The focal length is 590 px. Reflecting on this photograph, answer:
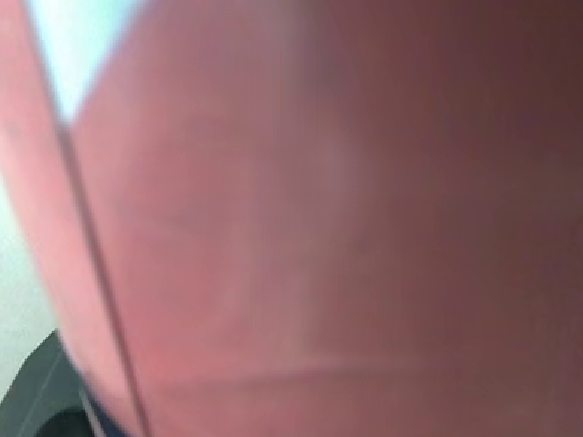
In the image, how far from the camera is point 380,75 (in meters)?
0.069

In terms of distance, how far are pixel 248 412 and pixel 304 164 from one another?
31mm

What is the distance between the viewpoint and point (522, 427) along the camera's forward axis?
72 mm

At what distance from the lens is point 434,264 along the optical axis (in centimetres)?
7.3

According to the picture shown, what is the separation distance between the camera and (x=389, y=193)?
7.2 cm

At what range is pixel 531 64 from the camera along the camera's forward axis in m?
0.070

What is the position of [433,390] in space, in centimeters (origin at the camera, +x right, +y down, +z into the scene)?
(1.7, 2.1, 7.1)

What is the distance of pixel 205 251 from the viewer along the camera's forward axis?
78 millimetres

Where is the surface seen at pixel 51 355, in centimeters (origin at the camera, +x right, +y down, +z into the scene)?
(-2.5, 1.4, 6.3)

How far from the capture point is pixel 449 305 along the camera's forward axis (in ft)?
0.240

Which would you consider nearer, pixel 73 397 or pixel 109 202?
pixel 73 397

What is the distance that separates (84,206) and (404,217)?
0.149 ft

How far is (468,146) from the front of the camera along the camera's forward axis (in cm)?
7.2

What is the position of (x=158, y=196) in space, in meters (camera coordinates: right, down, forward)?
(-0.017, -0.003, 0.079)

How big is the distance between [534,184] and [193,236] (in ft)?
0.178

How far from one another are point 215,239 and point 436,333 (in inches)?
1.21

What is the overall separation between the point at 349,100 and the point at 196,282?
3.1cm

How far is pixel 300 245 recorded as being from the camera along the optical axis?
0.243 ft
